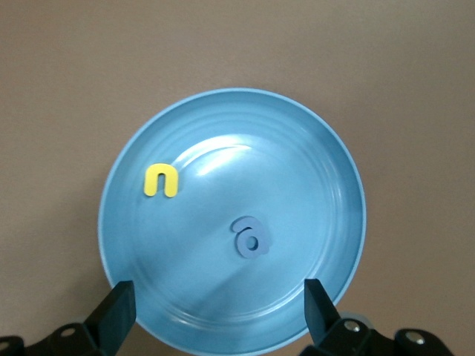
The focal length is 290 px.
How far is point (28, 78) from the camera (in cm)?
20.0
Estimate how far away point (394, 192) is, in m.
0.26
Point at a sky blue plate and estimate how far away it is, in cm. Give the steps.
Location: (264, 215)
Opposite edges: (99, 221), (365, 221)
Apparent span = 365 - 99 = 266 px
Real span ≈ 19.6 cm
Distance from the camera = focal length * real span / apparent span = 290 * 19.6 / 266 = 21.4 cm
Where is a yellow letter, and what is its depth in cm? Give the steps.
Location: (156, 170)
Opposite edges: (145, 179), (177, 180)
Apparent span = sqrt((177 - 145)^2 + (180 - 179)^2) = 32 px
Real span ≈ 2.3 cm
Distance from the camera = focal length * real span / apparent span = 290 * 2.3 / 32 = 20.8 cm
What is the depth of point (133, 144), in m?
0.19
